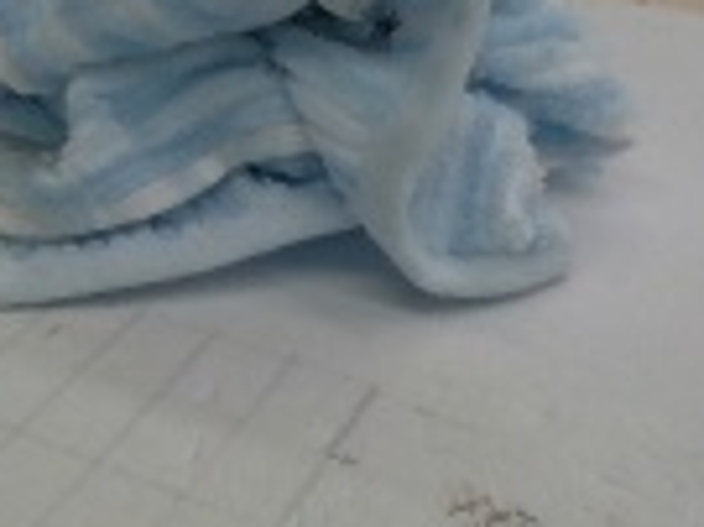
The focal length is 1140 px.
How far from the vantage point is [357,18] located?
26.5 cm

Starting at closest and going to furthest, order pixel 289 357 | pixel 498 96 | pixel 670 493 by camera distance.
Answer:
pixel 670 493 < pixel 289 357 < pixel 498 96

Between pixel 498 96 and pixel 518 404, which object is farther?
pixel 498 96

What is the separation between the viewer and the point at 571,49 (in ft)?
0.97

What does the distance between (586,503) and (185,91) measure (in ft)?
0.44

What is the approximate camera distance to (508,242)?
10.58 inches

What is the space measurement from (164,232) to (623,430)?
0.12 metres

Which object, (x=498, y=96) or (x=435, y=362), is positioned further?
(x=498, y=96)

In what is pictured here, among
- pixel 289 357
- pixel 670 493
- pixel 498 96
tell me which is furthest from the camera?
pixel 498 96

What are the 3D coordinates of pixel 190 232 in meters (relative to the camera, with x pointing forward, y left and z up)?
(0.272, 0.039, 0.007)

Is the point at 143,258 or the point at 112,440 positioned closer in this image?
the point at 112,440

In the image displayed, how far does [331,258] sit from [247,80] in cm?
4.8

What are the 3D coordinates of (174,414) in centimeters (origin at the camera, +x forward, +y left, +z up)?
(23.1, 3.7, -3.1)

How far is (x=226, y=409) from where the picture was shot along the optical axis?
233 mm

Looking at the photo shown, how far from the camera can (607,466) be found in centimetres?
22.8

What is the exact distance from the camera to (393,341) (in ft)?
0.84

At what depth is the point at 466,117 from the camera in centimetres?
27.3

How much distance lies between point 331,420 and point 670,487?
0.220 feet

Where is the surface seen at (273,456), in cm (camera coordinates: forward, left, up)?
(22.2, 1.6, -3.8)

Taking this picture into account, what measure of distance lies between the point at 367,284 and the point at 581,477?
0.249 feet

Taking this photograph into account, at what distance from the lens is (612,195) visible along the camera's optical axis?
0.32m

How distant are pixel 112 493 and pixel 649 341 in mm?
127

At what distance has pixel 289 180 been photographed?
0.28 m
